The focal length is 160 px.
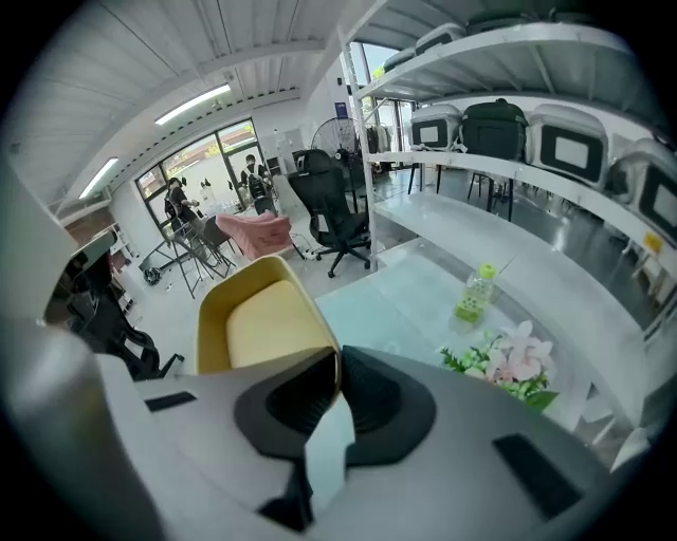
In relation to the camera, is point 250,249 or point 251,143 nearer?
point 250,249

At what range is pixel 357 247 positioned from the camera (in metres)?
1.861

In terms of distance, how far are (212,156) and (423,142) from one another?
4.563 metres

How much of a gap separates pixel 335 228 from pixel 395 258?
58.1 cm

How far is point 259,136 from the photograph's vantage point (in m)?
2.827

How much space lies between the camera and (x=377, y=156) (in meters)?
0.872

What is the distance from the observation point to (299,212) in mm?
3571

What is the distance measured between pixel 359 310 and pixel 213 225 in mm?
2382

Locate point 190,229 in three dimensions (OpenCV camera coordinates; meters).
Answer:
(-2.024, -0.517, 1.709)

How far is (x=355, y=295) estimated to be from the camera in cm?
51.9

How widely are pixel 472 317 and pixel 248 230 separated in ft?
5.612

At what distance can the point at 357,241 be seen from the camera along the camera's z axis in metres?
1.792

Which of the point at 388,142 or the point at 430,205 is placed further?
the point at 388,142

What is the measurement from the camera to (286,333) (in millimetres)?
149

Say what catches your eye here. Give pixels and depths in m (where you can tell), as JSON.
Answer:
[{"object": "yellow container", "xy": [264, 322], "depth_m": 0.158}, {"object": "glass table", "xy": [392, 296]}]

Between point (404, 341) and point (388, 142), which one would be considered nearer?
point (404, 341)

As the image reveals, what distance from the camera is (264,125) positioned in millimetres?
2731

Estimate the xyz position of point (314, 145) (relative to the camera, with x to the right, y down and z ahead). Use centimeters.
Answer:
(-55.7, -296.0, 329.2)
